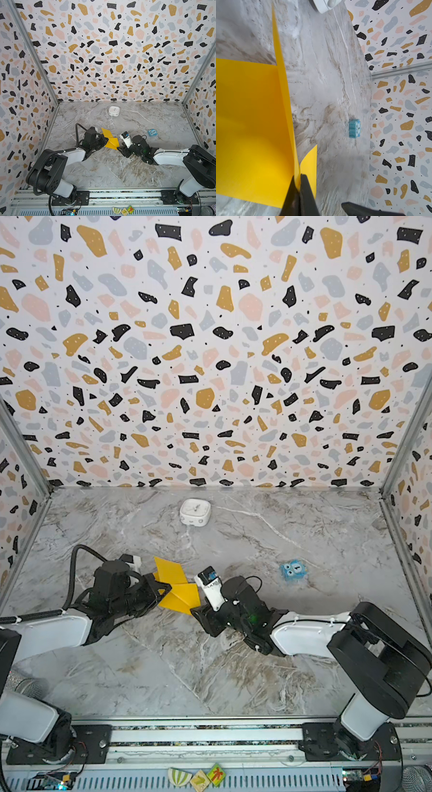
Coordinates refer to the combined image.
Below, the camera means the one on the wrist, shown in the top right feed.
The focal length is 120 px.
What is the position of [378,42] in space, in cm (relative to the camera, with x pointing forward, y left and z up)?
(59.4, -22.6, 26.3)

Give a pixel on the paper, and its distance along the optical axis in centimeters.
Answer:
(242, 121), 10.0 centimeters

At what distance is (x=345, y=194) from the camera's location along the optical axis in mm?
354

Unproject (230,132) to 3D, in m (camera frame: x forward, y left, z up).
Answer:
(0.093, 0.082, -0.021)

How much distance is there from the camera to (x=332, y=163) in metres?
0.287

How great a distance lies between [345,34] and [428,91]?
55.5cm

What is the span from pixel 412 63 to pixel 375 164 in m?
0.525

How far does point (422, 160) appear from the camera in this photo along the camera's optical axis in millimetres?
653

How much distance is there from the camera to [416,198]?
2.052ft

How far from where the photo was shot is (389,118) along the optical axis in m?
0.748

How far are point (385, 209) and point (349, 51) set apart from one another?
716mm

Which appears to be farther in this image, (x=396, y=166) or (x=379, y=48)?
(x=396, y=166)

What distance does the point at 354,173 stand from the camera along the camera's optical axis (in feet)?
1.418

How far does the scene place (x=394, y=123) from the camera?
73.2 centimetres

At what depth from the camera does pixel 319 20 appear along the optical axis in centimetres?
25.6

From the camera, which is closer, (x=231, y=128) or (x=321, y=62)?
(x=231, y=128)

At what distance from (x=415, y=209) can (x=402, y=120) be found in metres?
0.376

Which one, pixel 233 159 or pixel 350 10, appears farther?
pixel 350 10
